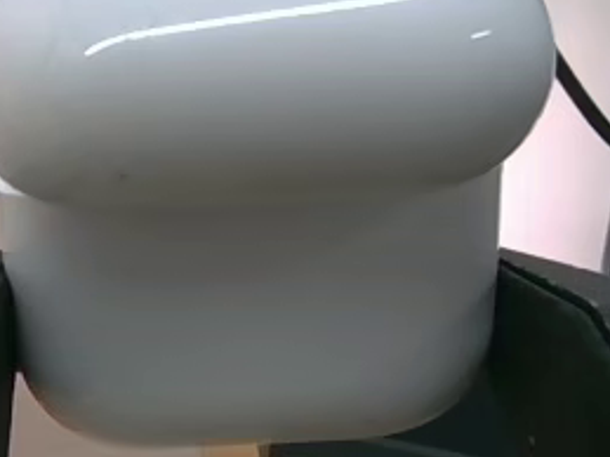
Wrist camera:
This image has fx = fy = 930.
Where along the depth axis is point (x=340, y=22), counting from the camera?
About 7.7 centimetres.
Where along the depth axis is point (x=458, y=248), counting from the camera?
About 9.1 centimetres.
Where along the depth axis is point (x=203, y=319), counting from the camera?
About 9.0 centimetres.
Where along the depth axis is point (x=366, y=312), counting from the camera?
About 9.2 centimetres.
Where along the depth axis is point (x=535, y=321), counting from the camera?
About 9.1 centimetres.
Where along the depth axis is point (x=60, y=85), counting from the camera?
About 7.4 centimetres.
